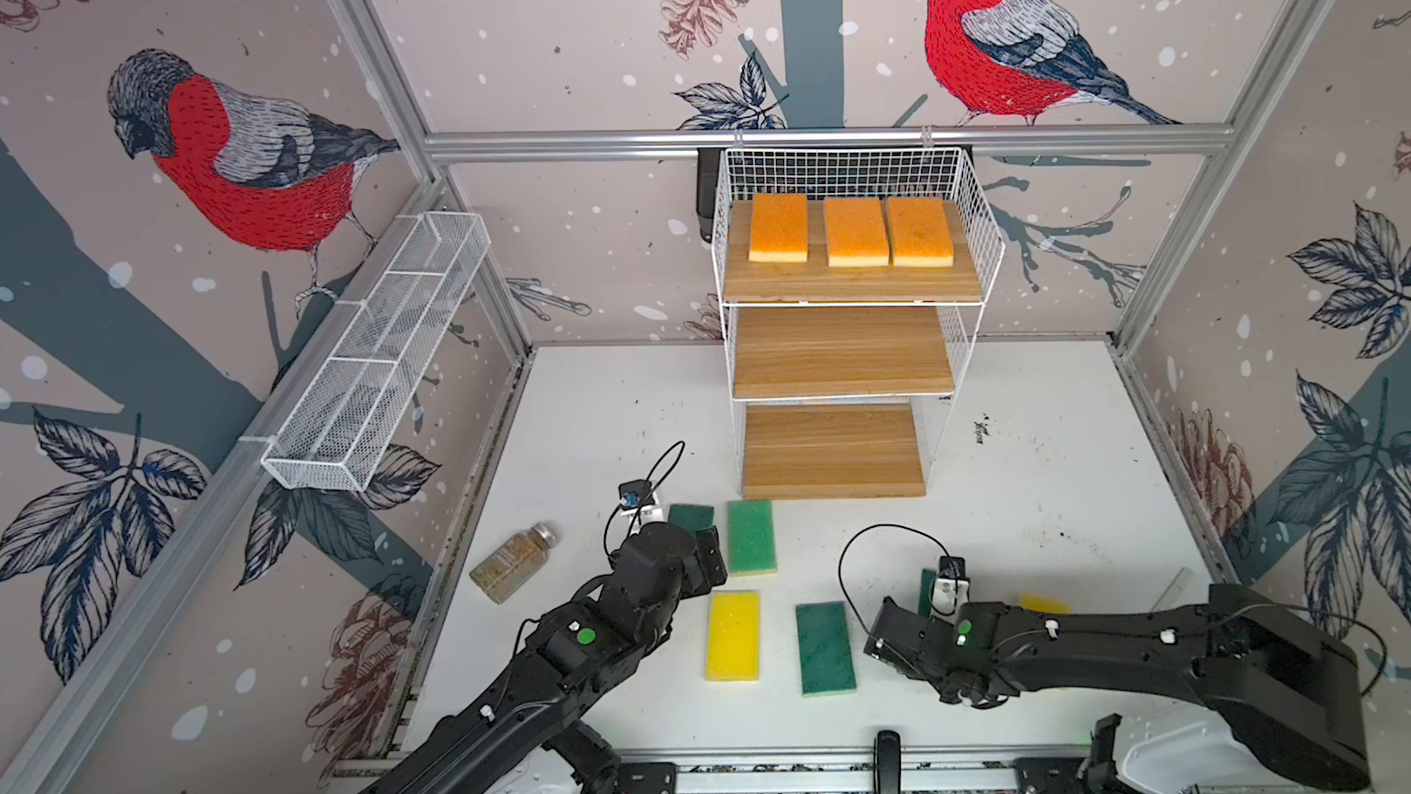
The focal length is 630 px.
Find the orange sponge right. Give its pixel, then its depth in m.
(920, 235), 0.747 m
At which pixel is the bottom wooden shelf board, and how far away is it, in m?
(791, 452), 1.060 m
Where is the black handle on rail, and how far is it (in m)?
(886, 749), 0.750 m
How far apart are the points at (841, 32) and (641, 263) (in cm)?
49.7
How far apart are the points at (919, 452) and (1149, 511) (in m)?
0.367
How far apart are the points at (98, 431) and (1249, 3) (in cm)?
132.7
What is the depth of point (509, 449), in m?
1.094
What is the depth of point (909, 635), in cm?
66.1
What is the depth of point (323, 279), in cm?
77.3
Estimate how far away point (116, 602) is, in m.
0.533
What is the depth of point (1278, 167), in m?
0.961
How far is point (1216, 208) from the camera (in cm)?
101.5
